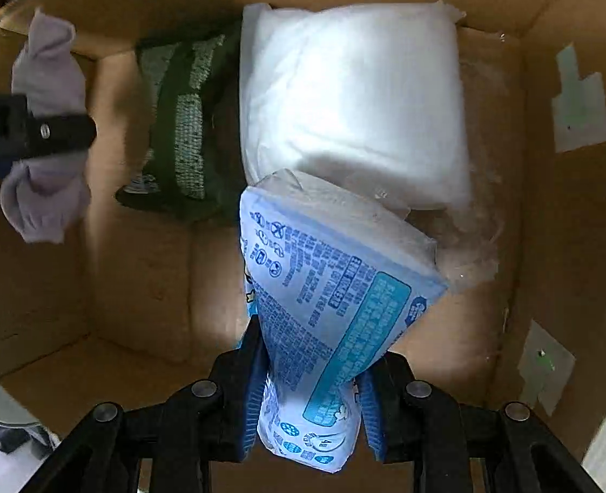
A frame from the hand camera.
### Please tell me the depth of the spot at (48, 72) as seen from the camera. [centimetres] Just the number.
10.7

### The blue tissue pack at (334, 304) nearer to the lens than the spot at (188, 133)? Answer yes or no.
yes

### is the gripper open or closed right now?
partly closed, around a packet

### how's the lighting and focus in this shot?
the light is a bit dim and uneven, and the picture is slightly soft but clear enough to make things out.

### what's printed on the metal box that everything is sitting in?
the box isn't metal, it's brown cardboard, and no printing is visible on it.

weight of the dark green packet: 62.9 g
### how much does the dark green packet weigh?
the dark green packet weighs 62.9 g.

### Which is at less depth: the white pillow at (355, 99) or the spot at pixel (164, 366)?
white pillow at (355, 99)

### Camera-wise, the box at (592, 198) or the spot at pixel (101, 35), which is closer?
box at (592, 198)

